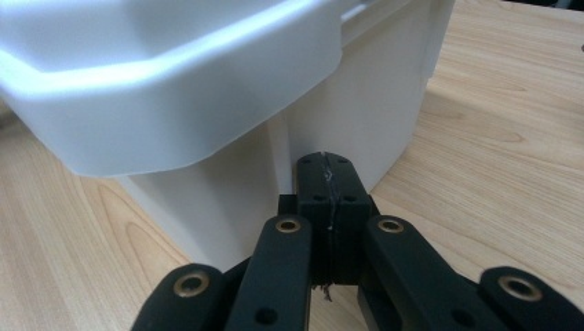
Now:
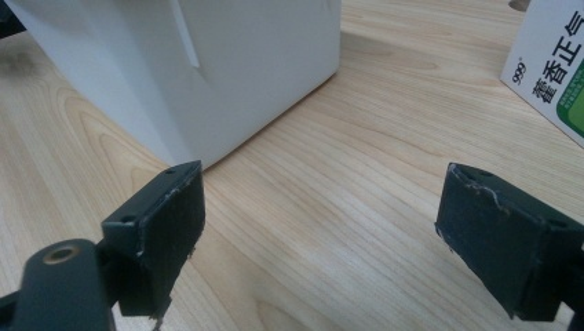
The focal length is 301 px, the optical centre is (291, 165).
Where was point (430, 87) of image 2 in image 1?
[523, 171]
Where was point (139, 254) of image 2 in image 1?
on the gripper
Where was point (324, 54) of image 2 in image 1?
[401, 132]
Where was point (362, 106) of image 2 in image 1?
[447, 198]
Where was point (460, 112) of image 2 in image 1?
[574, 214]
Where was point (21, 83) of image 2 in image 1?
[25, 135]
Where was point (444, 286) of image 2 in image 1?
out of view
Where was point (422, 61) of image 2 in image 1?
[502, 129]
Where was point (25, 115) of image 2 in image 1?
[32, 184]
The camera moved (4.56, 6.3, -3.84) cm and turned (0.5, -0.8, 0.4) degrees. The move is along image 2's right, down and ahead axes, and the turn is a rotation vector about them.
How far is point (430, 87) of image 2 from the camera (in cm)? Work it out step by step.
Same point in image 1: (523, 171)
Lens distortion: small
Without the rotation = (523, 171) rotated by (-0.5, 0.8, -0.4) degrees = (530, 172)
Parallax in x = 530 - 430 = 100 px
Pixels from centre = 530 - 291 = 239 px
Depth = (focal length * move right - pixels from centre * move ahead) / parallax = (301 * 4.56 - 239 * (-3.84)) / 100 = (1372.56 - (-917.76)) / 100 = 2290.32 / 100 = 22.9 cm
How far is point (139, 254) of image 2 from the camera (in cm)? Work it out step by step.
Same point in image 1: it moves with the camera, so can't triangulate
Depth: about 6.3 cm
